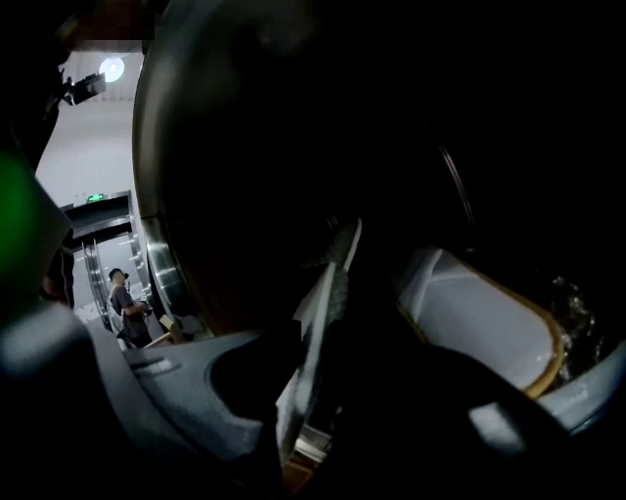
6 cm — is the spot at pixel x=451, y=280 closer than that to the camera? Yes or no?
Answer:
No
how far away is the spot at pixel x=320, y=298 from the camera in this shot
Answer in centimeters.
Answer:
Around 9.7 cm
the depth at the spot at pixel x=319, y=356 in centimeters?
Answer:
Around 8.7 cm
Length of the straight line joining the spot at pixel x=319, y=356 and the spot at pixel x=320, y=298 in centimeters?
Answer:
Around 4.1 cm
